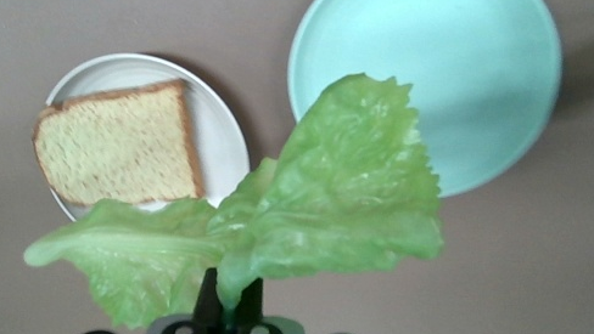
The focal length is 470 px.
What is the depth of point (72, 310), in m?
0.53
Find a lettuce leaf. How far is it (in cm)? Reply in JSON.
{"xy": [346, 203], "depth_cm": 14.8}
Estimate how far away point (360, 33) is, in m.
0.38
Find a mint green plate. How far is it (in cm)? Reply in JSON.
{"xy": [441, 18], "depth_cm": 36.3}
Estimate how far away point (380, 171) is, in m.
0.15
